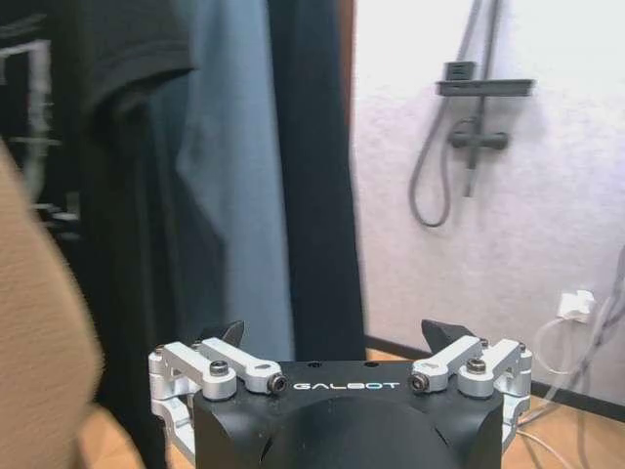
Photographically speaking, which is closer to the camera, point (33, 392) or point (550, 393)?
point (33, 392)

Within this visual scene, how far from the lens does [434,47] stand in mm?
1330

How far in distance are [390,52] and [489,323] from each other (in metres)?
1.094

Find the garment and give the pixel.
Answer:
(108,146)

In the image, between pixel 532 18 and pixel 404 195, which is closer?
pixel 532 18

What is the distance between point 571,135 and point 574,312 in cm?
59.8

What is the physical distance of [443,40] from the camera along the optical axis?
4.302 feet

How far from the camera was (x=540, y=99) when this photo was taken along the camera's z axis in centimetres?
122.8

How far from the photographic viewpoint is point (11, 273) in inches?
7.79

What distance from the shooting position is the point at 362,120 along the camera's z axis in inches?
59.58

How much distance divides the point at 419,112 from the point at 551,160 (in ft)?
1.543

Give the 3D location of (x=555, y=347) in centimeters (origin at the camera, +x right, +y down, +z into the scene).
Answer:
(88.3, 39.3, 139.6)

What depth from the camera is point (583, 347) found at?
1353mm

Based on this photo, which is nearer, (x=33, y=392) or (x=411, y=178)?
(x=33, y=392)

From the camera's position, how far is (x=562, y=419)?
135.8 cm

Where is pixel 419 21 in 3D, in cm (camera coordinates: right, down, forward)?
(36.7, -76.4, 133.0)

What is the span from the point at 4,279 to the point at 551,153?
1.446 metres

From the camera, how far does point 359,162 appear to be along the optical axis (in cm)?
156.0
